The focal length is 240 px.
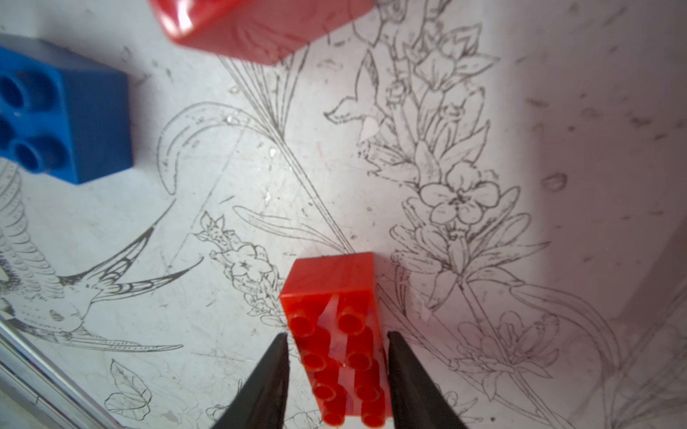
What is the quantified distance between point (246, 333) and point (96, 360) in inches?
4.47

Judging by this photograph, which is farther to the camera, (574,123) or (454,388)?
(454,388)

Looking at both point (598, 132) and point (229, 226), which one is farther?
point (229, 226)

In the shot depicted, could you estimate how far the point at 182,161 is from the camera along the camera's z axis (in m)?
0.087

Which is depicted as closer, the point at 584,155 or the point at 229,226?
the point at 584,155

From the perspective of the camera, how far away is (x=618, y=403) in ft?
0.342

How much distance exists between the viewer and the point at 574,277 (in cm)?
8.4

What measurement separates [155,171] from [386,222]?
0.286 feet

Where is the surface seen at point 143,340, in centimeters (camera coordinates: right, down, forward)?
(-10.7, 6.8, 13.4)

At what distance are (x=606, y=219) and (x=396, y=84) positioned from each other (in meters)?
0.076

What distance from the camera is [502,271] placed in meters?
0.087

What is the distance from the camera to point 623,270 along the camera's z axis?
8.1 cm

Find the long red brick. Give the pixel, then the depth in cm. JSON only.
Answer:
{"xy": [331, 282], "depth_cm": 8.0}

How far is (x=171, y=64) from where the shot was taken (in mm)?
75

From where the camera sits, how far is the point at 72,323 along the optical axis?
0.453 feet

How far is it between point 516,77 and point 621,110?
29 millimetres

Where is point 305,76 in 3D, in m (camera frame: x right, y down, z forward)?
(-0.009, -0.036, 0.071)

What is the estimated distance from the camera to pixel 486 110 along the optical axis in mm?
68
